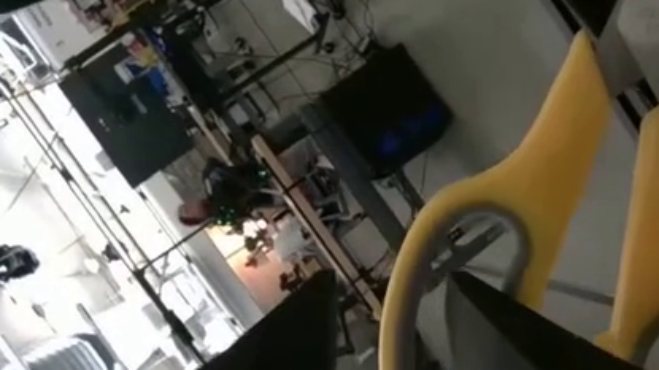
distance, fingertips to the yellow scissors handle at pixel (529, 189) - 35 mm
